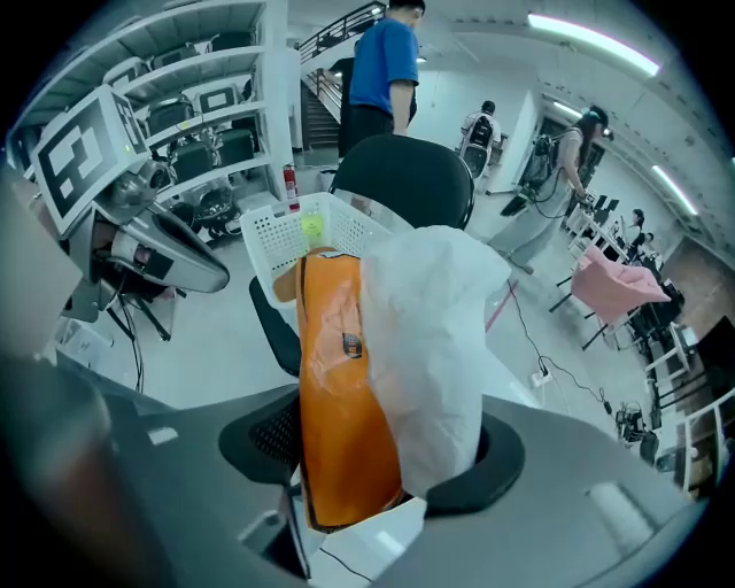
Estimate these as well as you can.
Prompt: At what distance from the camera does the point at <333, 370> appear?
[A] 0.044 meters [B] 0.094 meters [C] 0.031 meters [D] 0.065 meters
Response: D

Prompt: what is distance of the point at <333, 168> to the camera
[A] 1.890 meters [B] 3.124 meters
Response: A

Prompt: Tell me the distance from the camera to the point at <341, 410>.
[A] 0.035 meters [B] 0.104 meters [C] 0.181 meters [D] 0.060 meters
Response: D

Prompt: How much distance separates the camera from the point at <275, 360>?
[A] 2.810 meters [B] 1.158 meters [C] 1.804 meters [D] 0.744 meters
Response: D

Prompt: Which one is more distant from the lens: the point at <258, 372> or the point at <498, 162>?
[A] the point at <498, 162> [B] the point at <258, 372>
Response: A

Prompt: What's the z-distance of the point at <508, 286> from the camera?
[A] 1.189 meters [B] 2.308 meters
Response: A

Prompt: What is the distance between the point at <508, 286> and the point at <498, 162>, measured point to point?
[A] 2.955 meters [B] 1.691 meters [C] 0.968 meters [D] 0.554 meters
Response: A

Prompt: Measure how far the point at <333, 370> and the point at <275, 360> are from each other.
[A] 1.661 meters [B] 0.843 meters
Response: B

